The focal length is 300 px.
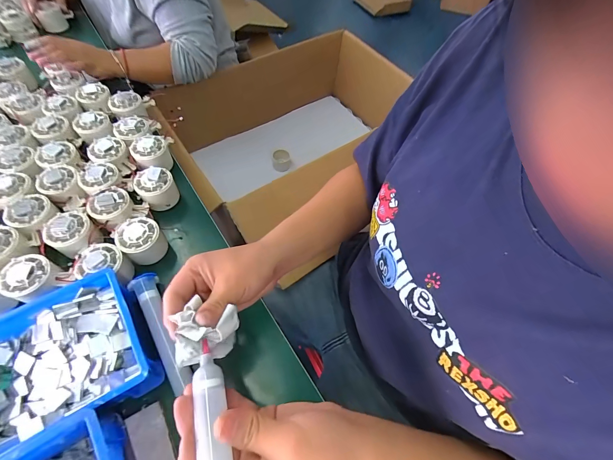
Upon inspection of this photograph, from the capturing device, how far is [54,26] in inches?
29.32

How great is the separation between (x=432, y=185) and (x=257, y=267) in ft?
0.66

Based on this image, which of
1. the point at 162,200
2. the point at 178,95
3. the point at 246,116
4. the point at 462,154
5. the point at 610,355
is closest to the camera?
the point at 610,355

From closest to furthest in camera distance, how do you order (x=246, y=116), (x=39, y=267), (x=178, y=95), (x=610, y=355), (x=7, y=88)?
(x=610, y=355), (x=39, y=267), (x=7, y=88), (x=178, y=95), (x=246, y=116)

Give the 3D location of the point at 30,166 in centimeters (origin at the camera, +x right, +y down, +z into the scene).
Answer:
(-42.8, -9.9, 45.8)

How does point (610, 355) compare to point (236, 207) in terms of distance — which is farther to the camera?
point (236, 207)

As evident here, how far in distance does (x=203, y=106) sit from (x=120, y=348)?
746 millimetres

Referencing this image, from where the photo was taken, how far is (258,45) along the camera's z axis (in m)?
1.38

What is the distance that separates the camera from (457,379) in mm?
271

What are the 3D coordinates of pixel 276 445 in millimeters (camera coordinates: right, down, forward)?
(-23, 163, 223)

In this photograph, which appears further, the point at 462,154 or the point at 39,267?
the point at 39,267

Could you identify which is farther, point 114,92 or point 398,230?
point 114,92

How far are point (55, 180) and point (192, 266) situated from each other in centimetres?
30.6

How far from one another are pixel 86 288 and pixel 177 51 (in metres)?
0.61

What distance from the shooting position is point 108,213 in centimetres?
42.3

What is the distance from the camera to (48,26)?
2.439 ft

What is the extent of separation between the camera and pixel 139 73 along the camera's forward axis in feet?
2.41

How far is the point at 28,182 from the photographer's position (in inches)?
17.39

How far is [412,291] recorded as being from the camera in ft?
0.96

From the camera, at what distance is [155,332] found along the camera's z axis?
367 millimetres

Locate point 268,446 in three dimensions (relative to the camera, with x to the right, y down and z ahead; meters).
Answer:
(-0.029, 0.162, 0.222)

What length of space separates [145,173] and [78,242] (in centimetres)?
13.3

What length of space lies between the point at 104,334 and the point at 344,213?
33.2cm
